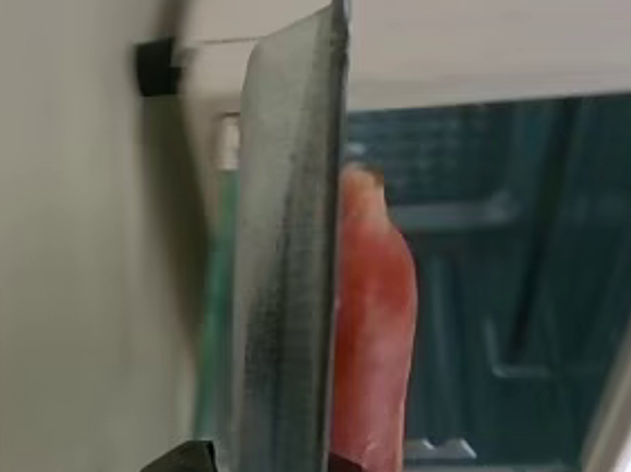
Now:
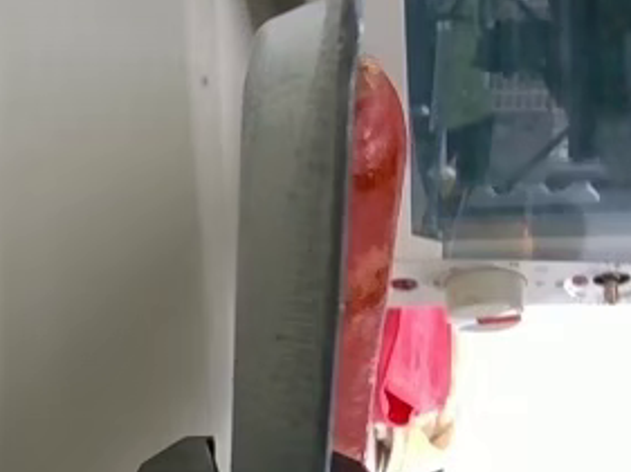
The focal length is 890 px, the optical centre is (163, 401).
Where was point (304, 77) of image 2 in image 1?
moved
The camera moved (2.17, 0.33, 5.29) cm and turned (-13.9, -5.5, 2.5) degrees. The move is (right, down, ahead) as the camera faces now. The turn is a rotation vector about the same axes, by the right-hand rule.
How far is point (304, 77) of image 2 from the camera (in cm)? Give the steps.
In image 1: it moved, so can't triangulate
Depth by eye ≈ 6.7 cm
